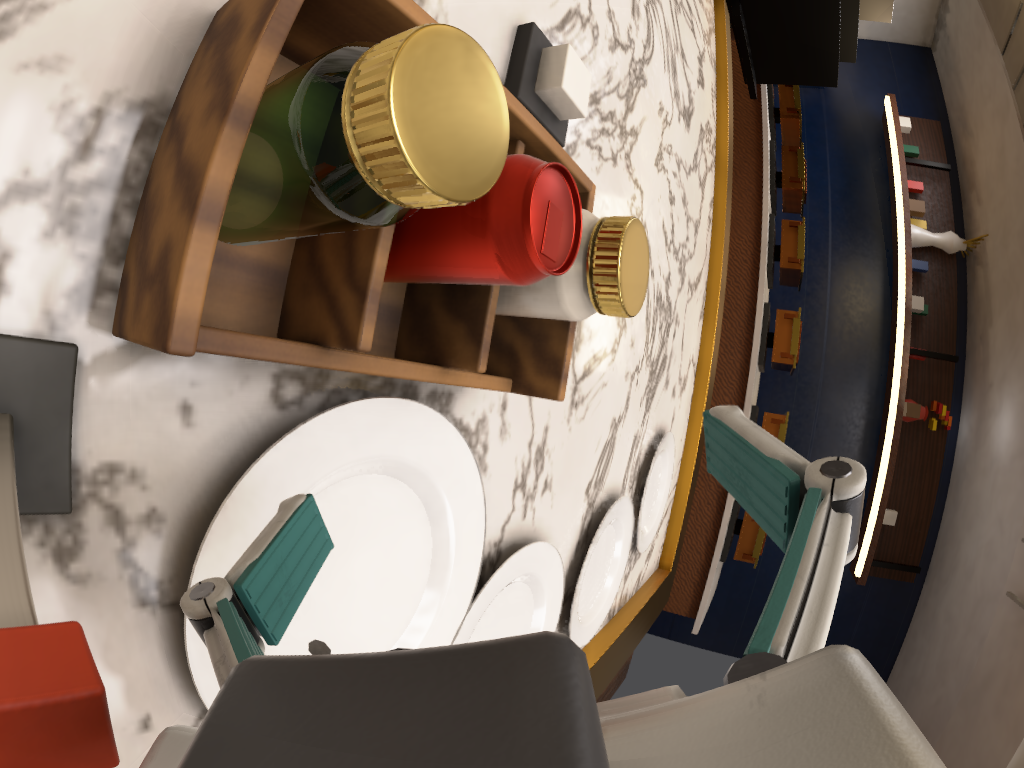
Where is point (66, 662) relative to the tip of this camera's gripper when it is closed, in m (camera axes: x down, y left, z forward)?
(0.018, 0.085, -0.115)

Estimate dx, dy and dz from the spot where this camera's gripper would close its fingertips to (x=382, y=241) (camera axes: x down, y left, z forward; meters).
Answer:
(-0.094, 0.052, 0.020)

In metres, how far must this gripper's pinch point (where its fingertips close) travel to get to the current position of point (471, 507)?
0.216

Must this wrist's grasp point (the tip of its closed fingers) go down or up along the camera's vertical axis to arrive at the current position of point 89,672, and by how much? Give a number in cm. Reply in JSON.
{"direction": "down", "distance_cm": 1.9}

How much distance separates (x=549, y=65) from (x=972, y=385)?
226.19 inches

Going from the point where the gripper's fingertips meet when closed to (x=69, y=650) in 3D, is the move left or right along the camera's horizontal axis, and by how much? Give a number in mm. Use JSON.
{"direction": "left", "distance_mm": 86}

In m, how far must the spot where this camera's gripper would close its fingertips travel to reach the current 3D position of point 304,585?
0.080

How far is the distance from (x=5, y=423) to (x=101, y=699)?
0.120 meters

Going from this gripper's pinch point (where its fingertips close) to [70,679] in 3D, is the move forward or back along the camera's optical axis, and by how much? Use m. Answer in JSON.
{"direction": "back", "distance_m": 0.117}

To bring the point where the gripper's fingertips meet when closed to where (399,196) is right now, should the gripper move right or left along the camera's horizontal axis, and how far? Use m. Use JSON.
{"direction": "left", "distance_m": 0.029}

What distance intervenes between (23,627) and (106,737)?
29 mm

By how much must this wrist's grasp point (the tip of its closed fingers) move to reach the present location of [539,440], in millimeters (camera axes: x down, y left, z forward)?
(22, -30, 330)

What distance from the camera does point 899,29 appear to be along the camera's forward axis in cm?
373.7

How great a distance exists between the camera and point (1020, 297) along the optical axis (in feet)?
8.124

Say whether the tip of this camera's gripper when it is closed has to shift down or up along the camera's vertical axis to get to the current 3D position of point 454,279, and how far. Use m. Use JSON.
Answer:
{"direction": "up", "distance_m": 0.084}

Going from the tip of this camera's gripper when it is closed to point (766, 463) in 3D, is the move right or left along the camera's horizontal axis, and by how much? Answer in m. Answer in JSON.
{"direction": "right", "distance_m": 0.070}

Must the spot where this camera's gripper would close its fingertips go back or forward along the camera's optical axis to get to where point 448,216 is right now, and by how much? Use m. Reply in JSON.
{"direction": "forward", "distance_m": 0.024}

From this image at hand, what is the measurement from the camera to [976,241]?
3.296 m

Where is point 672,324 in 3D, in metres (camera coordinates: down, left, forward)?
(-0.120, -0.324, 0.941)

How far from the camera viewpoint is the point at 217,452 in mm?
206
